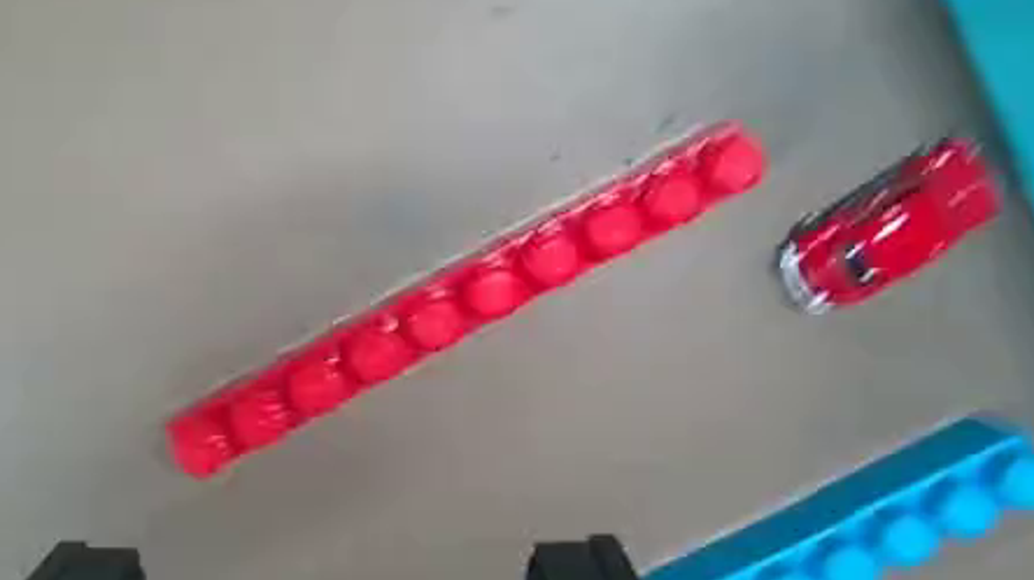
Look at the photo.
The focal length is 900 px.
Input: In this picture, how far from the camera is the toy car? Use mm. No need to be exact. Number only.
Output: 426
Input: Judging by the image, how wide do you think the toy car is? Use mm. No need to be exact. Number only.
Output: 50
